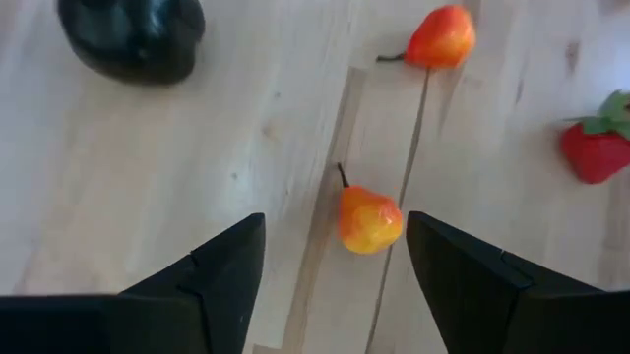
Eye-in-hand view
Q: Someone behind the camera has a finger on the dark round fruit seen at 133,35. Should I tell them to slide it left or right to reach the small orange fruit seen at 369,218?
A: right
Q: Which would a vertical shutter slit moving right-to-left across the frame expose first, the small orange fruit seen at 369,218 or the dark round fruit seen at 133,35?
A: the small orange fruit
